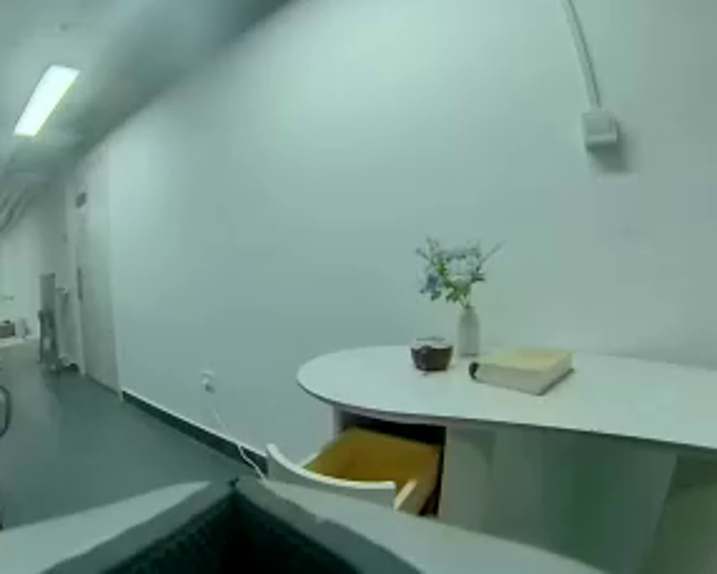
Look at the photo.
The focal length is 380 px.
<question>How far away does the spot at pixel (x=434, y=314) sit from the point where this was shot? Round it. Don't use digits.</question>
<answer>one hundred twenty-seven centimetres</answer>
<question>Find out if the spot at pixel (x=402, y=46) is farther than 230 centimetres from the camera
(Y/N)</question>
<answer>N</answer>
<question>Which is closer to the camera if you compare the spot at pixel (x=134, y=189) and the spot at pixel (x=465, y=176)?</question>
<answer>the spot at pixel (x=465, y=176)</answer>
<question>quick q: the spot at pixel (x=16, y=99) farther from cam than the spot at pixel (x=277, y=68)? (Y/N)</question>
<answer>Y</answer>
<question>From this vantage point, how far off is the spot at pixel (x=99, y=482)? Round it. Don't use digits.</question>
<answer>one hundred forty-two centimetres</answer>
